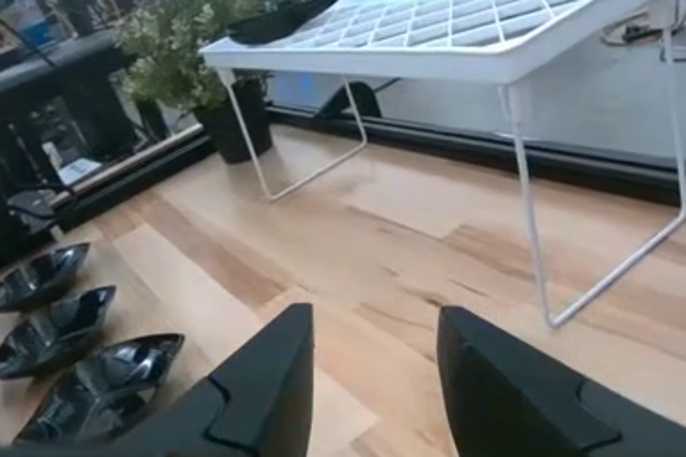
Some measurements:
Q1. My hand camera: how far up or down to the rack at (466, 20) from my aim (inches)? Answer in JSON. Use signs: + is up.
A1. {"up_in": 2.0}

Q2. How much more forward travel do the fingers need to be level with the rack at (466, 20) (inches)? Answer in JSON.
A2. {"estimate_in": 9.7}

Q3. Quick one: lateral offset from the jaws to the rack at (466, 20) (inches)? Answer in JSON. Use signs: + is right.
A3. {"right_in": 2.7}

